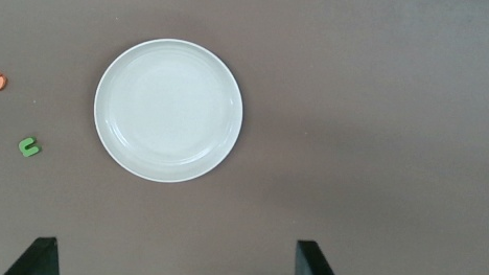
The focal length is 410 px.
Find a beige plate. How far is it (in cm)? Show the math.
Pixel: (168, 111)
Opposite edges: (93, 110), (242, 110)
Size in the image = 242 - 93 = 149 px
Physical size ~ 20.0 cm
Depth = focal length * physical size / size in the image = 410 * 20.0 / 149 = 55.0 cm
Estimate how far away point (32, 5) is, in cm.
53.3
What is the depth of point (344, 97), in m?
0.570
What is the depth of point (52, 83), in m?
0.557
